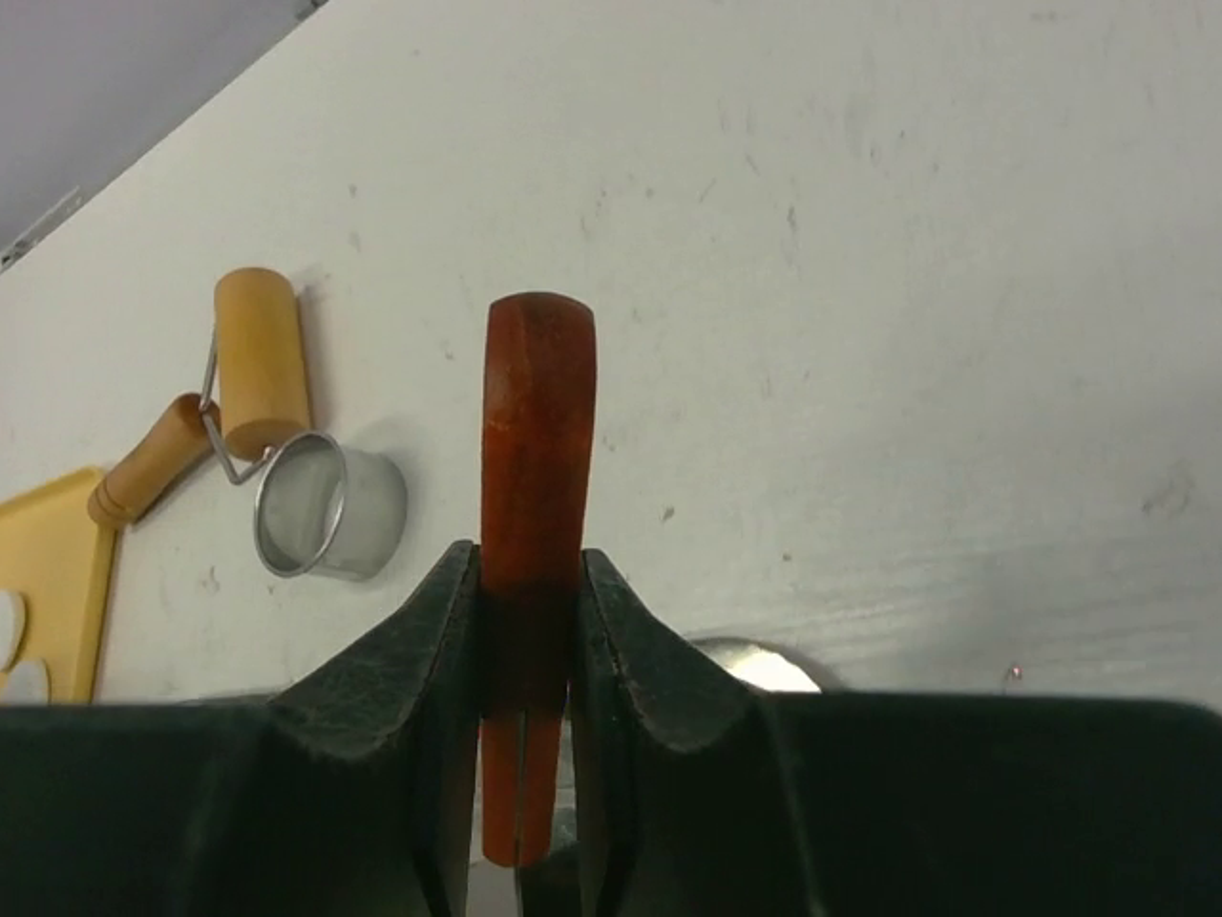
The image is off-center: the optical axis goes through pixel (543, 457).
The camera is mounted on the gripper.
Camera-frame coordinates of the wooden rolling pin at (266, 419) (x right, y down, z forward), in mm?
(-127, -17, 380)
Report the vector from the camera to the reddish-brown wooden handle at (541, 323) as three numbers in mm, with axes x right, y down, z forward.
(0, -17, 104)
